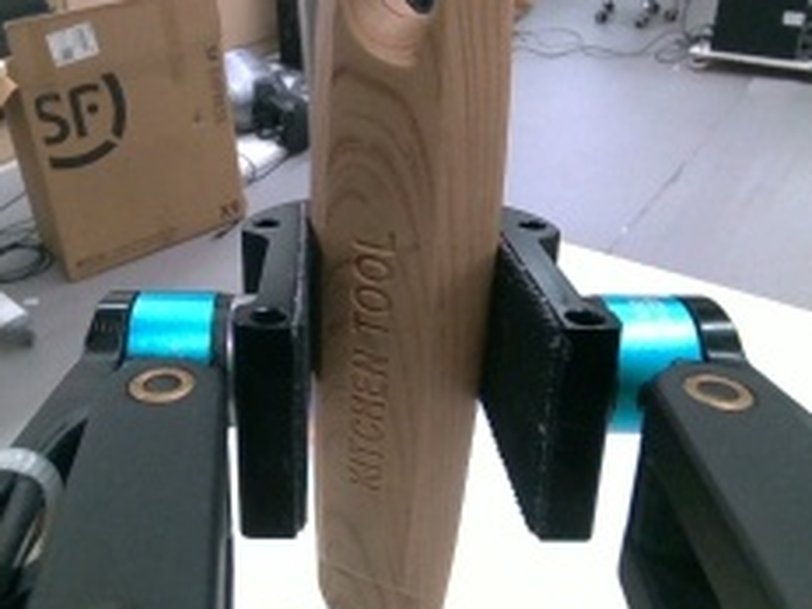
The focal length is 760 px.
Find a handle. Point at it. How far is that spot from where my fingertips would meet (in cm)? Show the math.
Where the fingertips would meet: at (383, 281), depth ≈ 11.4 cm
Handle: at (407, 68), depth ≈ 8.4 cm
Ahead = object depth - fingertip depth = 8.4 - 11.4 = -3.0 cm
Right of the fingertips ≈ 0.0 cm
Down from the fingertips ≈ -2.5 cm
Total distance = sqrt(ahead^2 + right^2 + down^2) = sqrt((-3.0)^2 + 0.0^2 + (-2.5)^2) = 3.9 cm
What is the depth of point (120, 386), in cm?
7.1
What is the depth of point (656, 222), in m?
2.075
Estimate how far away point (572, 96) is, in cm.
292.4
